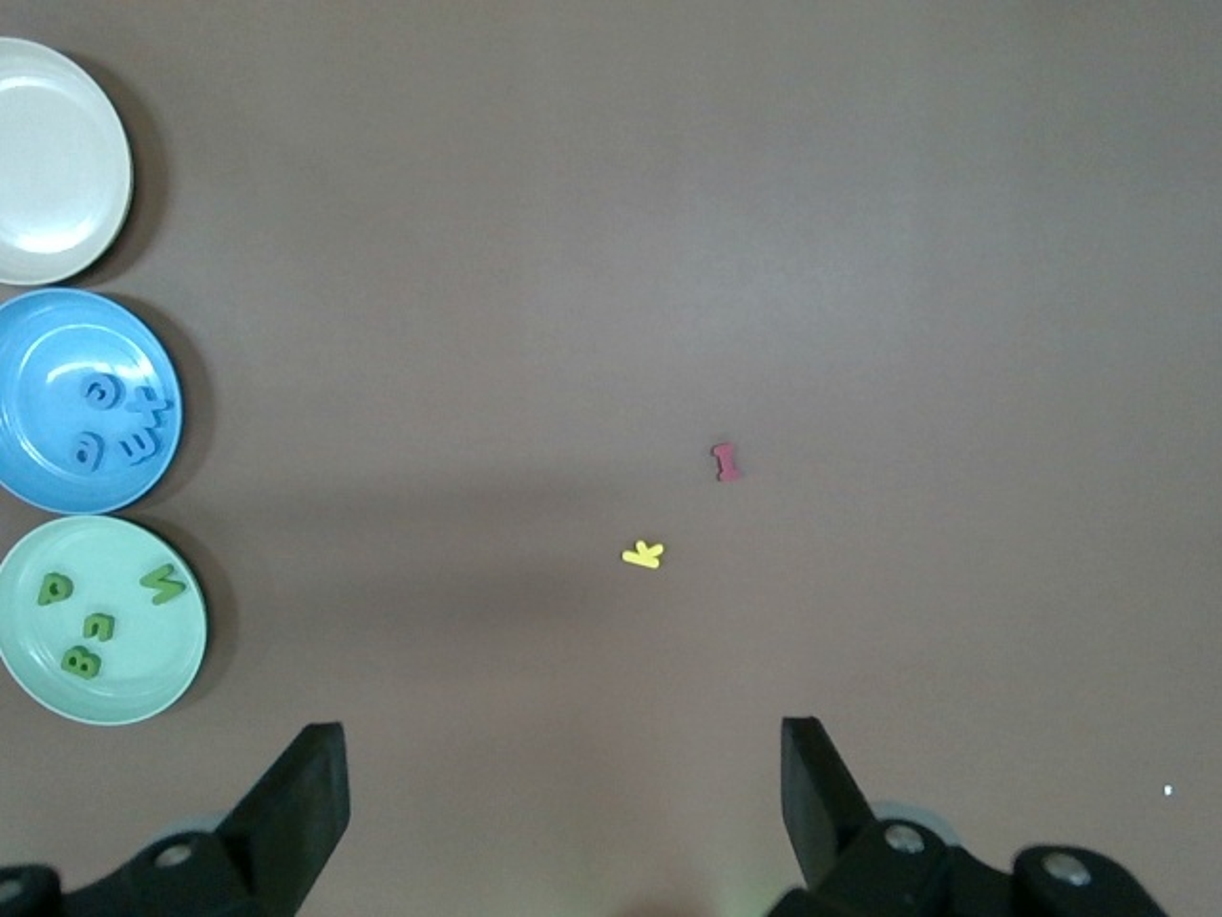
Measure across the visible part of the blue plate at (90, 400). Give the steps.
Real size ≈ 19.1 cm
Opposite edges: (91, 295), (91, 512)
Apparent size = 512 - 295 = 217 px
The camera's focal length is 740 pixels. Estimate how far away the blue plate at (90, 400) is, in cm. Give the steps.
Depth = focal length * real size / apparent size = 740 * 19.1 / 217 = 65.1 cm
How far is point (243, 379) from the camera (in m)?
0.655
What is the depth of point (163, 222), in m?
0.640
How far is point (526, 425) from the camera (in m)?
0.651
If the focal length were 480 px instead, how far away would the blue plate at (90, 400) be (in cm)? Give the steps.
Depth = focal length * real size / apparent size = 480 * 19.1 / 217 = 42.2 cm
